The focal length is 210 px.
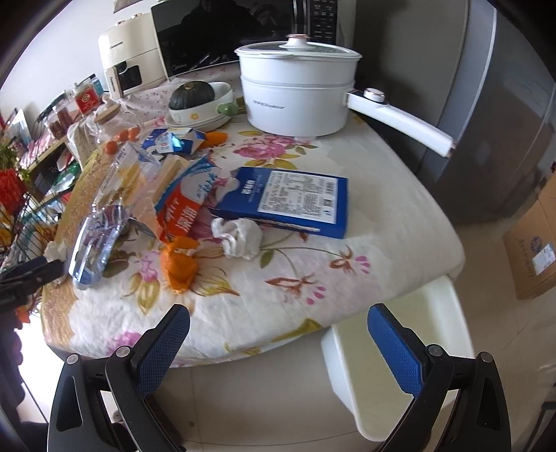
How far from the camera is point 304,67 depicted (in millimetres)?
238

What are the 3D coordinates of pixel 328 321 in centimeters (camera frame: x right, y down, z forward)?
(5.2, 8.1, 21.2)

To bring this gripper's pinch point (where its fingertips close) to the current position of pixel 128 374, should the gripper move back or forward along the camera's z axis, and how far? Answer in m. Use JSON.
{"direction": "back", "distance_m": 0.079}

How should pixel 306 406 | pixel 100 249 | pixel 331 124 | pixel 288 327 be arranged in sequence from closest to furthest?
pixel 288 327 < pixel 100 249 < pixel 331 124 < pixel 306 406

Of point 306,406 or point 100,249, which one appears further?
point 306,406

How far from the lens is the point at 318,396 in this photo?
409mm

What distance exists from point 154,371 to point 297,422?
1.621ft

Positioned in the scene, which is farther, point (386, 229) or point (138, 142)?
point (138, 142)

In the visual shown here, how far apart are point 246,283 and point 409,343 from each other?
0.188 meters

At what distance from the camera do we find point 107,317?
0.691 ft

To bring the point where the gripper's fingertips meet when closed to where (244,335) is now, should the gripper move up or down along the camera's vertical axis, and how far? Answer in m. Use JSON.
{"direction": "down", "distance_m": 0.056}

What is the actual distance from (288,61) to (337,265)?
0.301m

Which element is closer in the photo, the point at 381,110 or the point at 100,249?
the point at 100,249

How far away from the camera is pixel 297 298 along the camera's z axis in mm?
223

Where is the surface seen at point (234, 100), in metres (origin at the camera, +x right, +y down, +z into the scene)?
(-0.099, -0.319, 0.388)

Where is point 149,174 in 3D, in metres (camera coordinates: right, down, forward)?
(-0.153, -0.084, 0.209)

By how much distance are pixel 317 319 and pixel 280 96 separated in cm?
33.3

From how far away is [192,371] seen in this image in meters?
0.440

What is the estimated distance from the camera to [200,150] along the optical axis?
369 millimetres

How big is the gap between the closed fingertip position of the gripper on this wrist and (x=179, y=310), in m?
0.061

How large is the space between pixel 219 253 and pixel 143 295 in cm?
11.7

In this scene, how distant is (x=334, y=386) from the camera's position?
1.287ft

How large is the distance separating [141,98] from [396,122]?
0.663 metres

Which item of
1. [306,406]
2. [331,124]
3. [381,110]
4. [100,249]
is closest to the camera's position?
[100,249]

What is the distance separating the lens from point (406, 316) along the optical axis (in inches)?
14.75

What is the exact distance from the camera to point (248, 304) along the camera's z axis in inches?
8.73

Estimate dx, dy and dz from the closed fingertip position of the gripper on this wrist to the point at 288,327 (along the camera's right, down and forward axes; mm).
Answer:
(8, 48, 79)
